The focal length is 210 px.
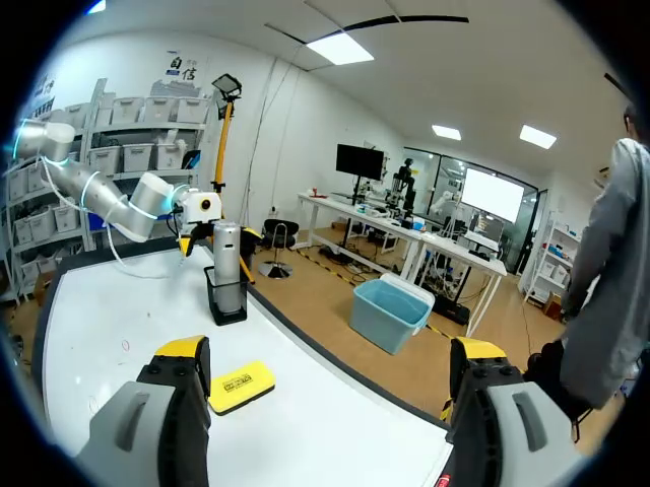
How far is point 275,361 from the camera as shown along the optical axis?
327mm

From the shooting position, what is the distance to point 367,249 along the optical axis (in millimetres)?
3553

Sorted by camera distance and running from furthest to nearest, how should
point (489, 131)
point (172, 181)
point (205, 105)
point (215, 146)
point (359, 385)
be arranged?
point (489, 131) → point (215, 146) → point (172, 181) → point (205, 105) → point (359, 385)

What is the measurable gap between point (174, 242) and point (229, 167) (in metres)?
2.019

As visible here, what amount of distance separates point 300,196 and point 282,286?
119.0 centimetres

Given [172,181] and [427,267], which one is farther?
[427,267]

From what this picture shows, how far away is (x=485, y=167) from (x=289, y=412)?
19.826 ft

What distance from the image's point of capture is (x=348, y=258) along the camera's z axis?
2968 millimetres

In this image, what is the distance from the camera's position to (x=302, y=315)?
1.648m

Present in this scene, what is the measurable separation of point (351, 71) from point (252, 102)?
58.66 inches

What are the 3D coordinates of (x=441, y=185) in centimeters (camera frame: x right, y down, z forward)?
(300.4, -171.5, 507.3)

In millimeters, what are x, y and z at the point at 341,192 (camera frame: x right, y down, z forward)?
(222, -1097, 4084)

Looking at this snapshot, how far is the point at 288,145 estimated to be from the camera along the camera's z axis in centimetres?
281.6

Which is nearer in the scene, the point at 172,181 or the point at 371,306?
the point at 371,306

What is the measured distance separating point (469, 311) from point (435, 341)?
779 millimetres

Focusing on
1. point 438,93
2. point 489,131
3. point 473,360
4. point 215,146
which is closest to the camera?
point 473,360

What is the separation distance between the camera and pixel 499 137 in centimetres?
260.2

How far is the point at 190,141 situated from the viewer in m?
1.710

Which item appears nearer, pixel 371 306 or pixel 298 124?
pixel 371 306

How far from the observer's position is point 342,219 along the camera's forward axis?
4439 mm

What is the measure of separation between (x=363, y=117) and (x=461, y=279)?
11.528 ft

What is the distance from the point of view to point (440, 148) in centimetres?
480.1

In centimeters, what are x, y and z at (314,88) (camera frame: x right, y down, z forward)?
(-25.1, -250.0, 266.5)
